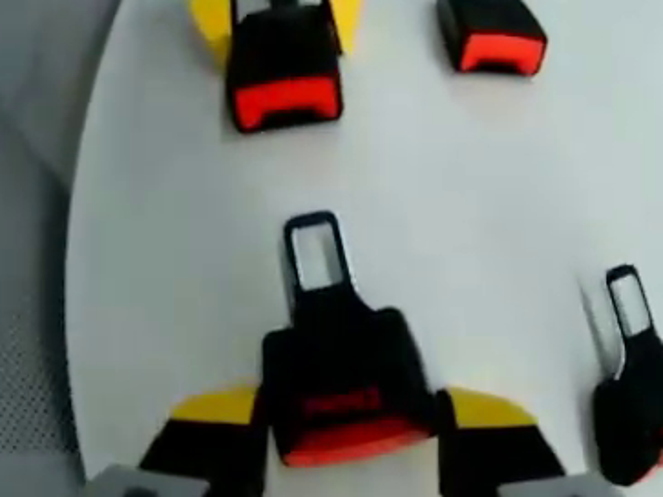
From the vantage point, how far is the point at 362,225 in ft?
0.51

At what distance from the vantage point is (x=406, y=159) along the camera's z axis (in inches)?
6.47

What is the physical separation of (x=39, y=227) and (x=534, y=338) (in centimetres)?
24.7

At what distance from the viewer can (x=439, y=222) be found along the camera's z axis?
0.15 m

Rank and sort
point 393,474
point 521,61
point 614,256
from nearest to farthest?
1. point 393,474
2. point 614,256
3. point 521,61

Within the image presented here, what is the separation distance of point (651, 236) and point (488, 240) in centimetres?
9.5

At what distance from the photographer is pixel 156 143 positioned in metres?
0.18

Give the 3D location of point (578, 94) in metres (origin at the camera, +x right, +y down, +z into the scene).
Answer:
(0.142, -0.087, 0.176)

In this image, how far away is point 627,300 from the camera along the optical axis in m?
0.13

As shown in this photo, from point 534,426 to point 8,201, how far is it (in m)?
0.24

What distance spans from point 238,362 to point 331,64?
0.12m

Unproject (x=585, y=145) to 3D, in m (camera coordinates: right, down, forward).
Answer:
(0.131, -0.051, 0.163)

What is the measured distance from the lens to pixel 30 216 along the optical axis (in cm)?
16.4

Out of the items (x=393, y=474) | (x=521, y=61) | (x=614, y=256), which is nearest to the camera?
(x=393, y=474)

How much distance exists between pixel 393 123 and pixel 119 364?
0.534 feet

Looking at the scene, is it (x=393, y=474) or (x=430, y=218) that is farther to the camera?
(x=430, y=218)

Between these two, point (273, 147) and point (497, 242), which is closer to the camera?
point (497, 242)

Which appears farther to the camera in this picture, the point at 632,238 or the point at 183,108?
the point at 183,108

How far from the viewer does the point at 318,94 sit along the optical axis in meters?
0.15

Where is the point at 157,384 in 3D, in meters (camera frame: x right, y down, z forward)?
(-0.069, 0.055, 0.136)

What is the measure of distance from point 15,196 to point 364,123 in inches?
7.48

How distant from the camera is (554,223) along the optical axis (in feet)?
0.49

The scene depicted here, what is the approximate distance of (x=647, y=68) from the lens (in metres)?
0.18
